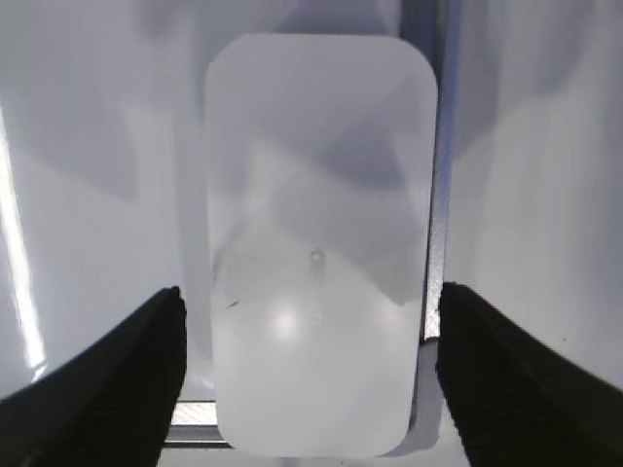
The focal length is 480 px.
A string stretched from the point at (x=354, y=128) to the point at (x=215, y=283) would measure 5.7 centimeters.
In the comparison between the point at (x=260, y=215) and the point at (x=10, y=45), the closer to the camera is the point at (x=260, y=215).
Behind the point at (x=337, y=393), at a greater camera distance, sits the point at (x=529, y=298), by 3.7 centimeters.
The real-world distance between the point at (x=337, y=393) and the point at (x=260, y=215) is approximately 6.1 centimeters.
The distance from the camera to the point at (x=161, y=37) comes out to 15.1 centimeters.
